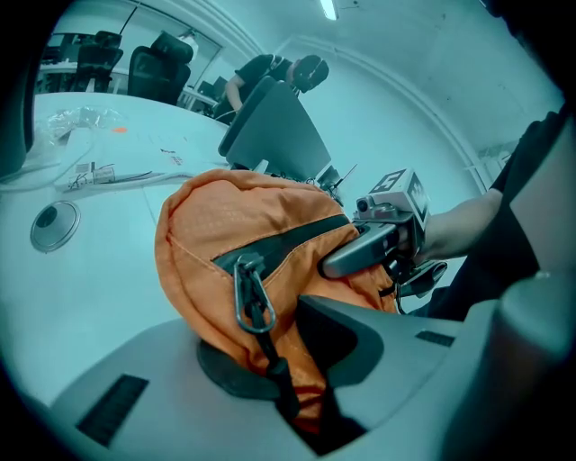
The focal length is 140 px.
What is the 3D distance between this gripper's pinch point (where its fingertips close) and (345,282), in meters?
0.053

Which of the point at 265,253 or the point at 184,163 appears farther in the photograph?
the point at 184,163

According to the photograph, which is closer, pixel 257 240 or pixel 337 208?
pixel 257 240

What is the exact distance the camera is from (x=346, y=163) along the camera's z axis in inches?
74.97

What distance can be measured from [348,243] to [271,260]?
0.083 meters

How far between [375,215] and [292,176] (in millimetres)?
576

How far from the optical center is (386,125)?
4.945 ft

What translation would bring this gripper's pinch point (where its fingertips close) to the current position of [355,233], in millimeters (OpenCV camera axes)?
(63, -50, 26)

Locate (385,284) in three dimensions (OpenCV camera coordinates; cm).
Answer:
(11.4, 6.3, 13.3)

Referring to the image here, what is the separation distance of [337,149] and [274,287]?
2.351 metres

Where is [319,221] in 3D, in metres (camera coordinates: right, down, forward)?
(0.030, -0.009, 0.125)

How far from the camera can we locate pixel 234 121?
0.857 feet

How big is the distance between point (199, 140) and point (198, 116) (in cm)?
42.4

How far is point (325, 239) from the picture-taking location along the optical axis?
0.403 ft

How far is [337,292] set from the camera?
12.2 centimetres

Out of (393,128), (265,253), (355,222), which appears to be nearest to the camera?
(265,253)

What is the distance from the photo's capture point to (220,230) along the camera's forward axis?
3.64 inches

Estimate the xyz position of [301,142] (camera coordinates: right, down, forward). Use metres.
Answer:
(0.052, -0.337, 0.465)

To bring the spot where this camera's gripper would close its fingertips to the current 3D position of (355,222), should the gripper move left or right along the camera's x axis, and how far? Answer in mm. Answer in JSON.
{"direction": "right", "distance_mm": 97}

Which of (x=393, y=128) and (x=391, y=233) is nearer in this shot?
(x=391, y=233)

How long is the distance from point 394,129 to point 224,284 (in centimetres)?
271.4

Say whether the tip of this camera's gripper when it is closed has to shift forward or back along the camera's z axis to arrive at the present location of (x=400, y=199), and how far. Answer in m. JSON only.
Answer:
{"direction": "forward", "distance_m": 0.028}

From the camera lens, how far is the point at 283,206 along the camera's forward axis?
113mm

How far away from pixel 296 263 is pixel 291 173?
0.612 m

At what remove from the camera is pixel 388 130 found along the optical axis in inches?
59.94

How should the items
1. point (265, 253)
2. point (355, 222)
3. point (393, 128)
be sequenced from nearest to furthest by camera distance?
1. point (265, 253)
2. point (355, 222)
3. point (393, 128)

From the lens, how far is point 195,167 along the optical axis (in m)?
0.234
